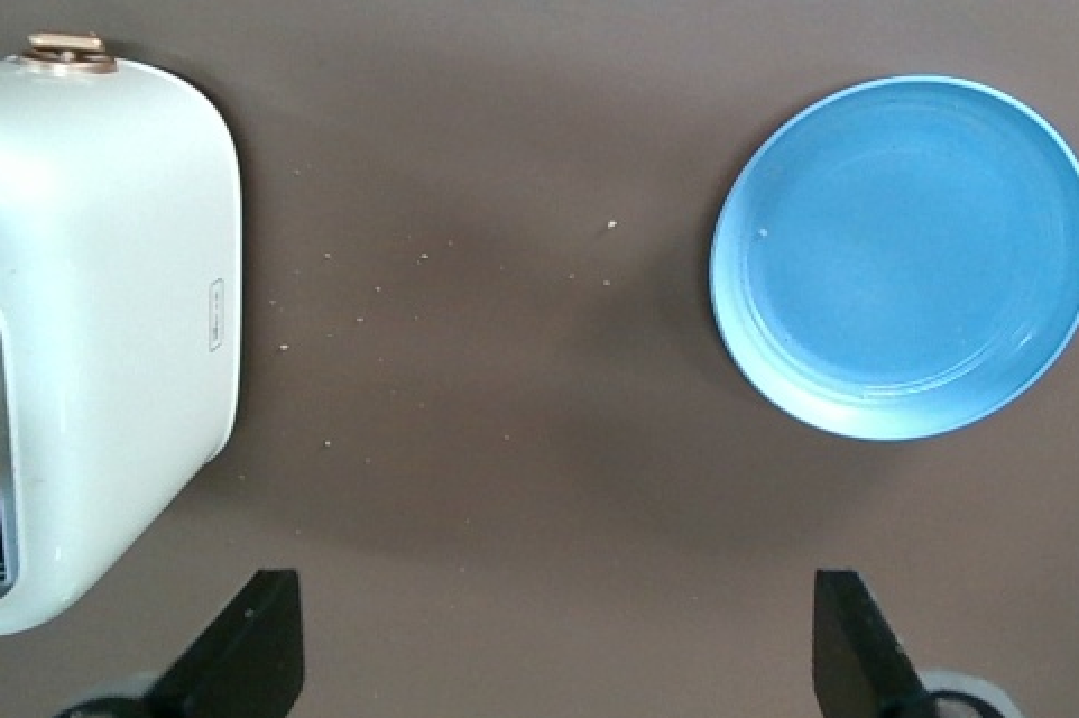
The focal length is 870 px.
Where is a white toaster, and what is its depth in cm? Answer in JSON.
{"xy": [66, 236], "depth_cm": 31.3}
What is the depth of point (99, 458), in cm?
35.0
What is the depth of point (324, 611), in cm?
55.0
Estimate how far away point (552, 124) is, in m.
0.45
